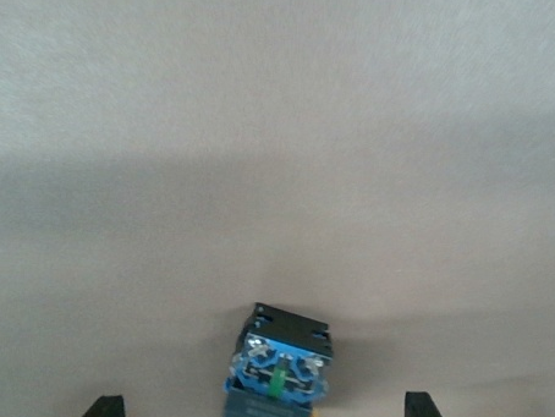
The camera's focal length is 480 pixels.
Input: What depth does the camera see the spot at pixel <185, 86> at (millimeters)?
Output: about 178 millimeters
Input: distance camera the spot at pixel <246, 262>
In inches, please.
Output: about 7.6 inches
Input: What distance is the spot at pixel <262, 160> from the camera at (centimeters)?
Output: about 18.3 centimeters
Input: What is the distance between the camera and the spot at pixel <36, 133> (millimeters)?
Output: about 185 millimeters
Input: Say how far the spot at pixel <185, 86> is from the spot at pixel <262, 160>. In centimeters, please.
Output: about 3.9 centimeters
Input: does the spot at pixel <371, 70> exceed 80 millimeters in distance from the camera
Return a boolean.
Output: true
